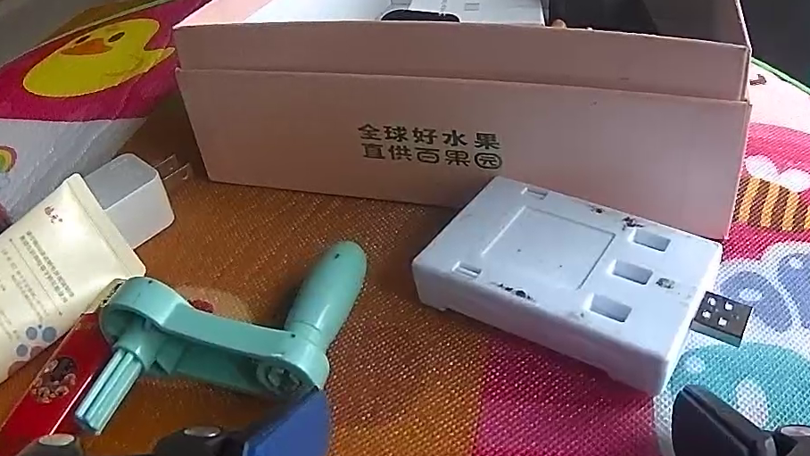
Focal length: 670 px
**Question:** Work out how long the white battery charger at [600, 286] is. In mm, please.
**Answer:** about 91 mm

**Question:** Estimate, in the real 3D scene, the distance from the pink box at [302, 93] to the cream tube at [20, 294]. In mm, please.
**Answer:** about 115 mm

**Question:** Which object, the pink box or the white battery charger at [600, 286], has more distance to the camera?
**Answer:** the pink box

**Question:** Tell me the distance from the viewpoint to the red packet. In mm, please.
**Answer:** about 153 mm

